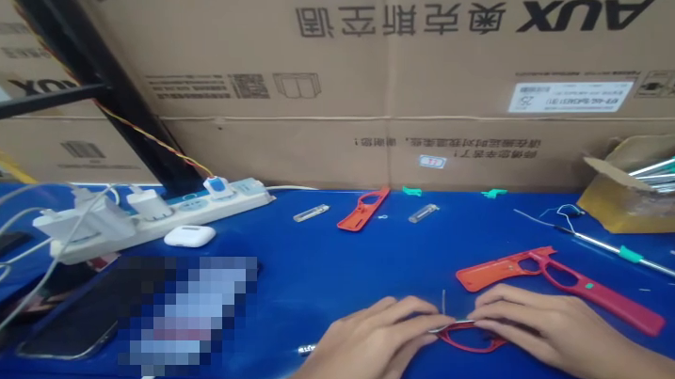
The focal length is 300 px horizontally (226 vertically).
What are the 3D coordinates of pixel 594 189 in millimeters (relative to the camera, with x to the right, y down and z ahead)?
(397, -1, 404)

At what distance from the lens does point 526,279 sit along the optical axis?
311 millimetres

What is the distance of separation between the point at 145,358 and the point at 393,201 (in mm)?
388

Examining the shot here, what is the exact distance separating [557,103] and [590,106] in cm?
4.4

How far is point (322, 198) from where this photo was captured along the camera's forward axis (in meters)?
0.536

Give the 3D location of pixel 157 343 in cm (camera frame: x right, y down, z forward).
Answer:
(-17.2, 20.2, 31.5)

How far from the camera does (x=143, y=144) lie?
0.569 meters

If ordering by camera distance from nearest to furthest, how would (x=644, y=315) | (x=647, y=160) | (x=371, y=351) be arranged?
(x=371, y=351), (x=644, y=315), (x=647, y=160)

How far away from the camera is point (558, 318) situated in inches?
7.95

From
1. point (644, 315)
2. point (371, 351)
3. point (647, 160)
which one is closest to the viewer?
point (371, 351)

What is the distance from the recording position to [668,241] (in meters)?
0.340

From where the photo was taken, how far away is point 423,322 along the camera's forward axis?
243 mm

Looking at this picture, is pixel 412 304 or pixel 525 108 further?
pixel 525 108

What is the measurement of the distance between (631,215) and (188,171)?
2.350ft

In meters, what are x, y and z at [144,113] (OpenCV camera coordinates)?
(-0.280, -0.145, 0.537)

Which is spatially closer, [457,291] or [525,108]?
[457,291]

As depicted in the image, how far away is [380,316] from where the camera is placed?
10.02 inches

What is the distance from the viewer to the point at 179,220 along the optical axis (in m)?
0.492

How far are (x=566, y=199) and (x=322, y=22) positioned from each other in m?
0.489

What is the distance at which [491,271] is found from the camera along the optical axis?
32.7 centimetres

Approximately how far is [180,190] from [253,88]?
12.08 inches

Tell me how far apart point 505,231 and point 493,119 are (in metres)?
0.215

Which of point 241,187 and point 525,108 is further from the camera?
point 241,187
